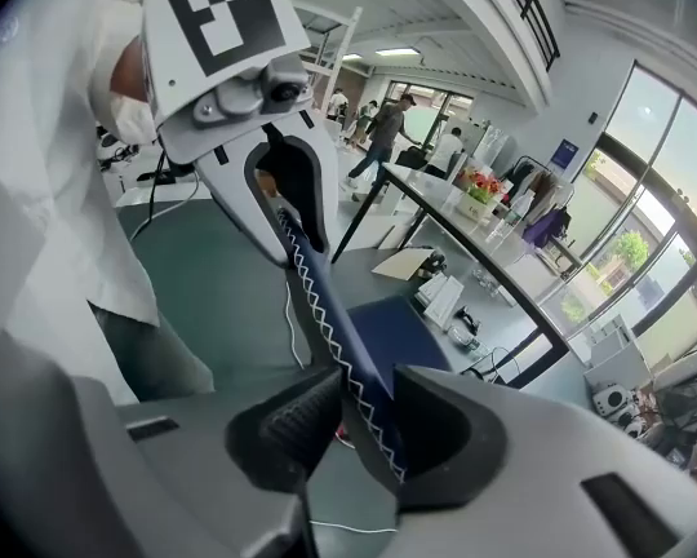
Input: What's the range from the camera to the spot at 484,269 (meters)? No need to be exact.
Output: 2.06
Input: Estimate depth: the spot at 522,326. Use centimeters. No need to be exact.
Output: 156
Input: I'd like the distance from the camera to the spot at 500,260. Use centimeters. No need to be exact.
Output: 50
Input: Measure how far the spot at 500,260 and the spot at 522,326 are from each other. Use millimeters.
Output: 1777
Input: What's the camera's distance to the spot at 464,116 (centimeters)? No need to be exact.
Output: 293
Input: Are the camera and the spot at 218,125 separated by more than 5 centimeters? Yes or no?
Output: Yes.
